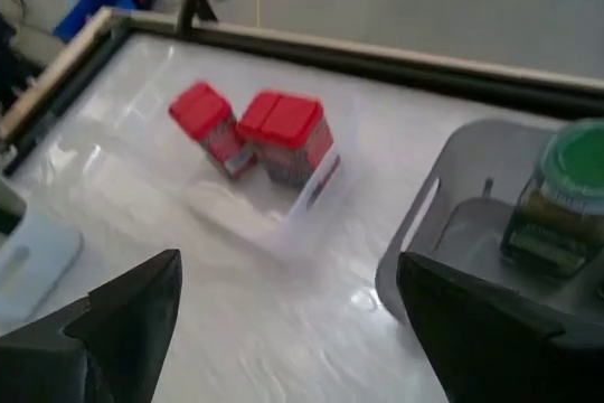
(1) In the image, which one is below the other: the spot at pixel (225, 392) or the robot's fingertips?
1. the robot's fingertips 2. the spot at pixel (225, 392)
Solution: 2. the spot at pixel (225, 392)
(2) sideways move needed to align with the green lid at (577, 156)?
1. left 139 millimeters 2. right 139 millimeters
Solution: 2. right 139 millimeters
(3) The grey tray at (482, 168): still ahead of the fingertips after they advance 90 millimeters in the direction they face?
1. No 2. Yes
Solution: 2. Yes
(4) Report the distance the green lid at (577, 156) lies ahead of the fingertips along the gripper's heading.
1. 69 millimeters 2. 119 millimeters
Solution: 1. 69 millimeters
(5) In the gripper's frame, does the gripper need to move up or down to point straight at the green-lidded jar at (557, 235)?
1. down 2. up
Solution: 1. down
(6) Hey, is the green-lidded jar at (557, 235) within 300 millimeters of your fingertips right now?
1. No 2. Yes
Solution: 2. Yes
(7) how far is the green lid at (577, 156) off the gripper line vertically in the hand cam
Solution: up 18 millimeters
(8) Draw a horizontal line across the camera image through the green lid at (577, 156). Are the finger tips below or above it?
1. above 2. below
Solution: 2. below
